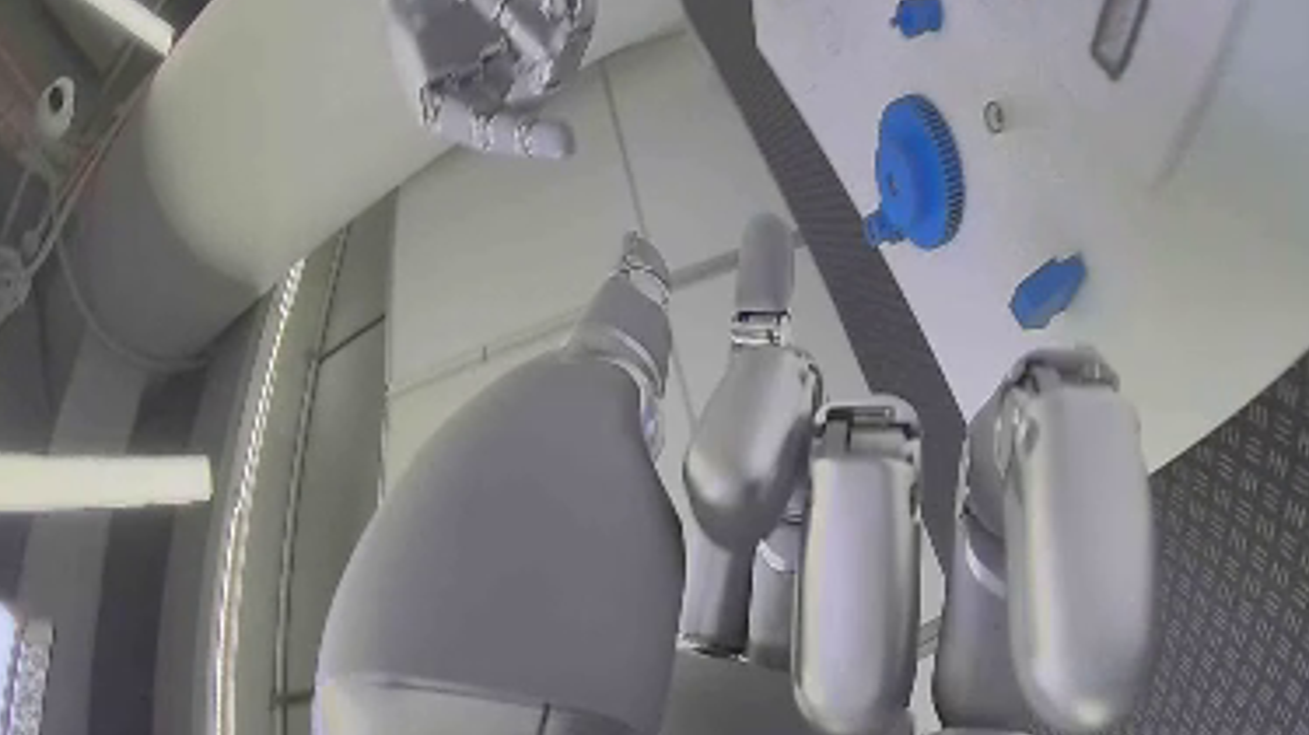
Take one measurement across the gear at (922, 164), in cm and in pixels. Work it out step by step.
Actual size ≈ 5.3 cm
Opposite edges: (911, 241), (931, 103)
Size in pixels = sqrt((931 - 911)^2 + (241 - 103)^2) = 139 px
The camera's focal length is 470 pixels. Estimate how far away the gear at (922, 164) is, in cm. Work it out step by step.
Distance = focal length * actual size / size in pixels = 470 * 5.3 / 139 = 17.9 cm
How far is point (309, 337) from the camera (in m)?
1.661
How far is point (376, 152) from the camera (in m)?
1.290
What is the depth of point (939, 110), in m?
0.177
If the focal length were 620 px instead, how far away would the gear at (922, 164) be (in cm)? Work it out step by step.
Distance = focal length * actual size / size in pixels = 620 * 5.3 / 139 = 23.6 cm
